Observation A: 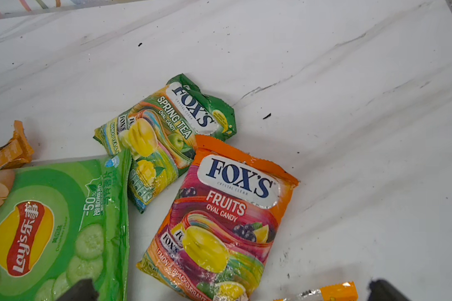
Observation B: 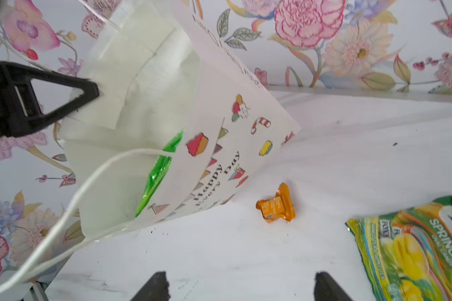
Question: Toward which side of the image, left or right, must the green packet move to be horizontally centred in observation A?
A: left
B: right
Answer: B

